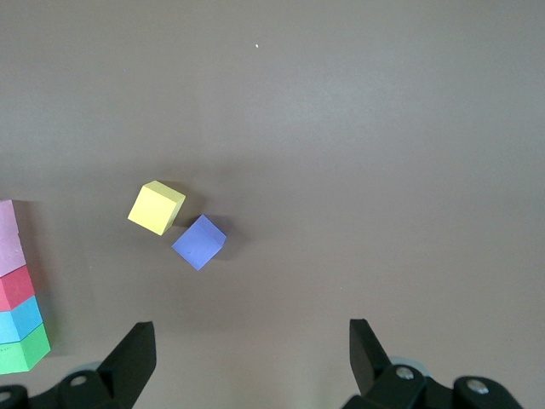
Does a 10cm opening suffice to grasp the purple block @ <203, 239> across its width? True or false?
true
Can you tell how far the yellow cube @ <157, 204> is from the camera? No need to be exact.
It's about 52cm away.
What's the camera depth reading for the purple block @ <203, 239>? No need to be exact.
The purple block @ <203, 239> sits about 54cm away.
